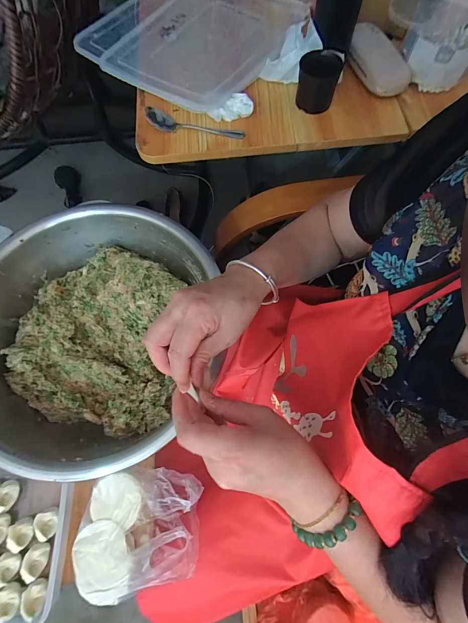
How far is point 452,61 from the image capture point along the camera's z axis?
0.442 meters

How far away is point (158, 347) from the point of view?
10.34 inches

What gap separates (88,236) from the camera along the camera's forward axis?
1.673 ft

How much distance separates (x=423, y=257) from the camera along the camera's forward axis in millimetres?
239

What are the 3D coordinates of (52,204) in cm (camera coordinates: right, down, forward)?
(-94.3, -55.8, 153.6)

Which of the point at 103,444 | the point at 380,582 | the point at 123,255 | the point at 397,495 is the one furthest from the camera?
the point at 123,255

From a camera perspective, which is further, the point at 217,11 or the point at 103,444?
the point at 217,11

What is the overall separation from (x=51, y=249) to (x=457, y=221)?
0.558 metres

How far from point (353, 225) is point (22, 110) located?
744 mm

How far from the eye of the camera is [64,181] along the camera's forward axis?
53.89 inches

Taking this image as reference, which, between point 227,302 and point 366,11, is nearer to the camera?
point 227,302

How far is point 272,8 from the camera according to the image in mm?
579

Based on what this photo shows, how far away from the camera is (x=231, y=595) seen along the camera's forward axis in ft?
1.401

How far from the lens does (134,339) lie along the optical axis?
482 mm

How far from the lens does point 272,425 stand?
0.805 ft

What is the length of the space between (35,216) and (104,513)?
5.121ft

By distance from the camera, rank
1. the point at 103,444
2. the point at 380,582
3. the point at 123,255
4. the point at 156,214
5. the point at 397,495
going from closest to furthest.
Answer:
the point at 397,495 → the point at 380,582 → the point at 103,444 → the point at 156,214 → the point at 123,255

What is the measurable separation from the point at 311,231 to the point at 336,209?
0.043 meters

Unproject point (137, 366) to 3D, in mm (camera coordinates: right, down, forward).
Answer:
(-154, 89, 472)

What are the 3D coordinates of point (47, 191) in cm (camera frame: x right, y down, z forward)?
(-94.8, -61.0, 150.3)

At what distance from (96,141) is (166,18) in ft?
3.761

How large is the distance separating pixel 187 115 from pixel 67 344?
0.415m

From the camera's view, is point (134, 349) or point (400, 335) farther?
point (134, 349)
